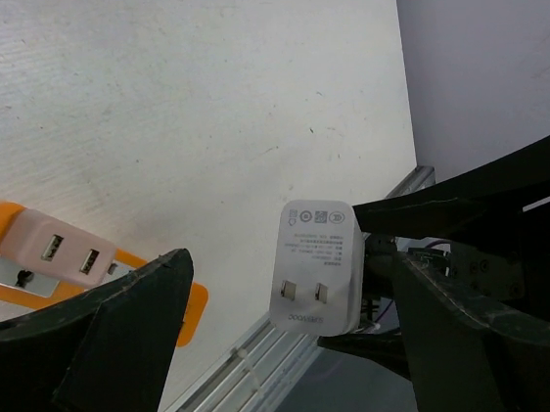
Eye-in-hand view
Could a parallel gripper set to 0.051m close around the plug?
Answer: Yes.
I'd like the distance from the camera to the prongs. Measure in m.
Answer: Approximately 0.150m.
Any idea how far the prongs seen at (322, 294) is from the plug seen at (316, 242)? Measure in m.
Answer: Approximately 0.021m.
